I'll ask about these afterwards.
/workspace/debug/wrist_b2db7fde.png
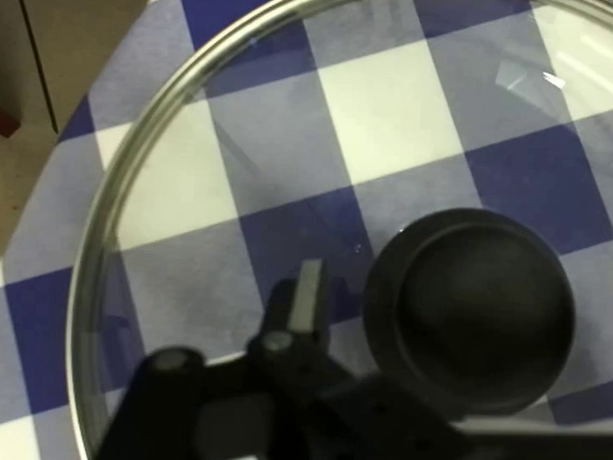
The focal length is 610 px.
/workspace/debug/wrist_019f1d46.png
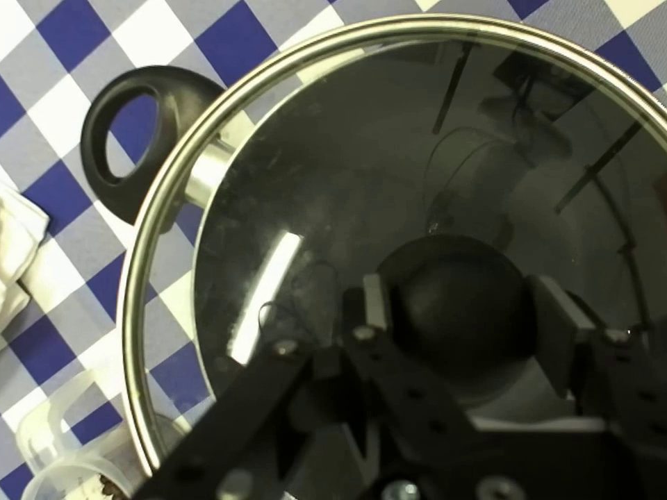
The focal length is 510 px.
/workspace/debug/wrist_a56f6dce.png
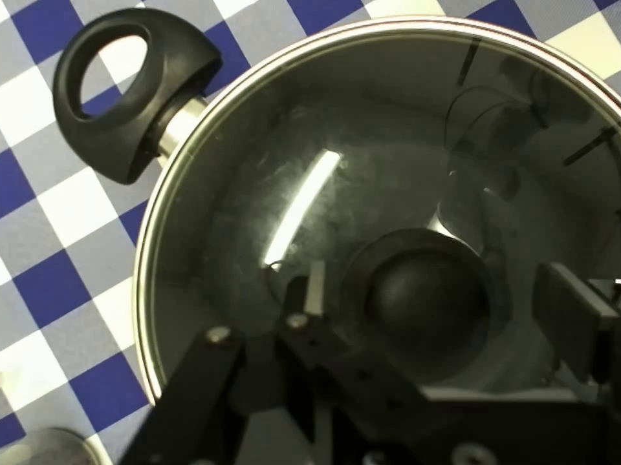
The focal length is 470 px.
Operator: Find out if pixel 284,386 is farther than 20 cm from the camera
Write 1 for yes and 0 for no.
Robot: 0
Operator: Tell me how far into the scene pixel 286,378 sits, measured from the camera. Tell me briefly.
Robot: It's 11.5 cm away.
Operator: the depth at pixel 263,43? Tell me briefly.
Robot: Somewhere near 32.7 cm.
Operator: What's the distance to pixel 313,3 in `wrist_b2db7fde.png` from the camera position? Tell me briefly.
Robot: It's 21.8 cm away.
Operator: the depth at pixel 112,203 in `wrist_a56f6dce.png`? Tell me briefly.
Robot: Around 33.5 cm.
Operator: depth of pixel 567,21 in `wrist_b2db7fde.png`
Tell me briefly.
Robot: Close to 21.2 cm.
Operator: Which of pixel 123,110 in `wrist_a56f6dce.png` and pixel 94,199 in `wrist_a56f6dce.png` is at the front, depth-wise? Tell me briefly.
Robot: Pixel 123,110 in `wrist_a56f6dce.png`, by the look of it.
